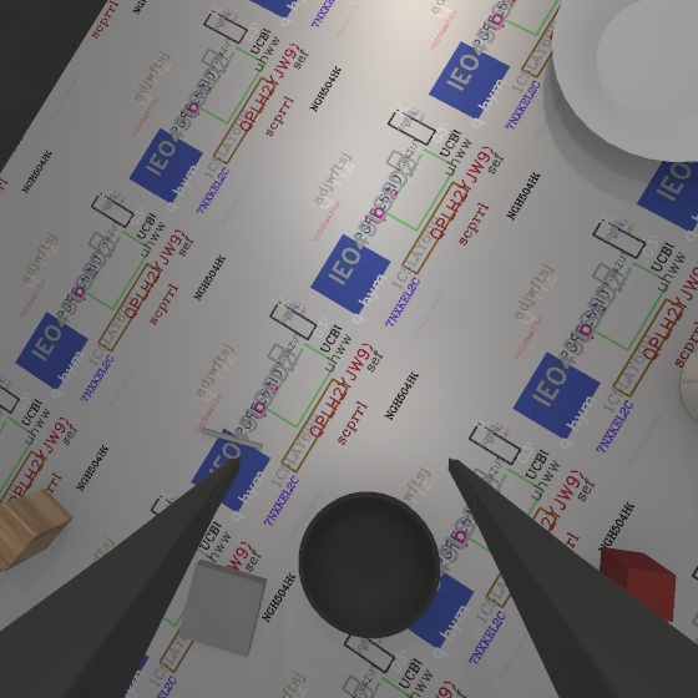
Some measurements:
Find the depth of the bowl at (369, 565). Reply in plain English.
The z-distance from the camera to the bowl at (369, 565) is 245 mm.
Next, the distance between the cube at (641, 578) and the surface at (15, 175). Reply in plain English.
Going straight from the cube at (641, 578) to the surface at (15, 175) covers 501 mm.
Find which of the plate at (632, 72) and the cube at (641, 578) lies farther from the camera. Reply in plain English.
Of the plate at (632, 72) and the cube at (641, 578), the more remote from the camera is the plate.
How far away does the tile at (222, 607) sit from the point where this was shot? Reply in plain English.
The range from the camera to the tile at (222, 607) is 248 mm.
Distance of the block at (29, 526) from the lens? Reply in plain English.
Looking through the camera, the block at (29, 526) is about 238 mm away.
Next, the distance between the block at (29, 526) and the bowl at (369, 565). Reply in plain English.
The direct distance between the block at (29, 526) and the bowl at (369, 565) works out to 220 mm.
What's the range from the camera to the surface at (5, 435)? Reply in plain English.
The surface at (5, 435) is at a depth of 273 mm.
